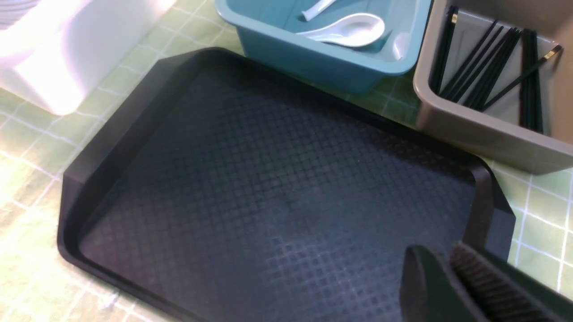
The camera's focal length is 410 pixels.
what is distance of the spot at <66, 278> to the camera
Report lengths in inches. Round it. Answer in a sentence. It's about 15 inches away.
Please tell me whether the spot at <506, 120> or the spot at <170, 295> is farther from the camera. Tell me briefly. Farther: the spot at <506, 120>
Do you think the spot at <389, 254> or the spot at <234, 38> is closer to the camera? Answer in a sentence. The spot at <389, 254> is closer.
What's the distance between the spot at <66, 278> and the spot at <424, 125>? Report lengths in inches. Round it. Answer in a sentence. They're about 16 inches apart.
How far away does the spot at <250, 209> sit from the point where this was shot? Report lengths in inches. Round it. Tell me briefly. Depth: 17 inches.
